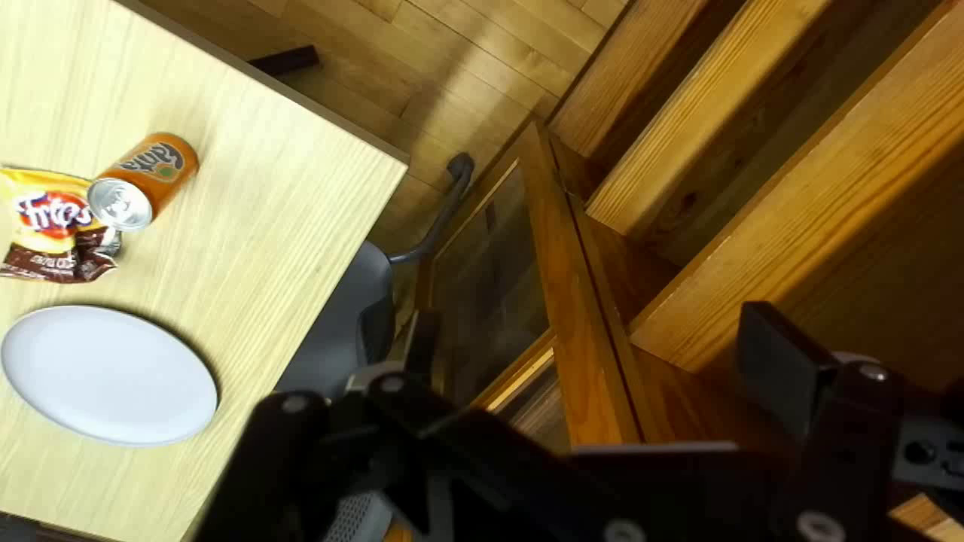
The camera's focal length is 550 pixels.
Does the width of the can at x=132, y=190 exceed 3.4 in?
no
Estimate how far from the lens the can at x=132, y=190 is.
roughly 49.4 cm
